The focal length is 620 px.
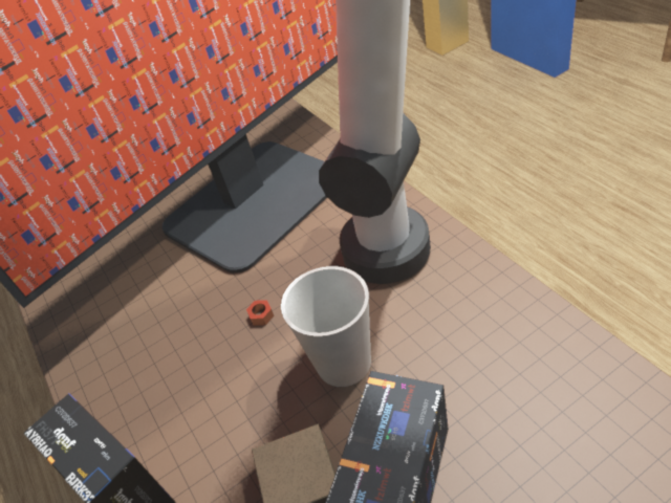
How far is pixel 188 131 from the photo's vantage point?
71.1 centimetres

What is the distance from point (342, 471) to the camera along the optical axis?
0.48 metres

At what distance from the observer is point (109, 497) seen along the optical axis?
400mm

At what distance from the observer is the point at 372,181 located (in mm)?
600

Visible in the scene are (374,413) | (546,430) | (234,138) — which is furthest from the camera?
(234,138)

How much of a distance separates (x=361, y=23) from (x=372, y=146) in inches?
4.94

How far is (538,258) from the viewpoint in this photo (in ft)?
5.25

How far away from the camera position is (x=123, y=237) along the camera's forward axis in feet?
2.79

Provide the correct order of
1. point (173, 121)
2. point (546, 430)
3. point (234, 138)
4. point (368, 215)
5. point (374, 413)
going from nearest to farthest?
point (374, 413) < point (546, 430) < point (368, 215) < point (173, 121) < point (234, 138)

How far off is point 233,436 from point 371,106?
1.125ft

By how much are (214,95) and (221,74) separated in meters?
0.03

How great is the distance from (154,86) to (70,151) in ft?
0.37

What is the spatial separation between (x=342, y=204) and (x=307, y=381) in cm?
18.6

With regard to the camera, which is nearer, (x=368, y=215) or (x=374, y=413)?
(x=374, y=413)

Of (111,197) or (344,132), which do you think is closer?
(344,132)

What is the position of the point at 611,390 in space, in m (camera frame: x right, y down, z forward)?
(0.254, 0.128, 0.570)

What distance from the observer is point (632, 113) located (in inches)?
75.97

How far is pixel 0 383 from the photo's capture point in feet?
5.37

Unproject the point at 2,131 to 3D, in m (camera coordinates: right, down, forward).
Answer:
(-0.298, -0.107, 0.554)

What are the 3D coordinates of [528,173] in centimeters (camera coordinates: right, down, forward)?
(57.1, -23.1, 182.7)

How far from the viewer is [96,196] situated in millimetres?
652

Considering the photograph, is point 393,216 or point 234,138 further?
point 234,138

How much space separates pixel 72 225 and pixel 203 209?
22.5 cm
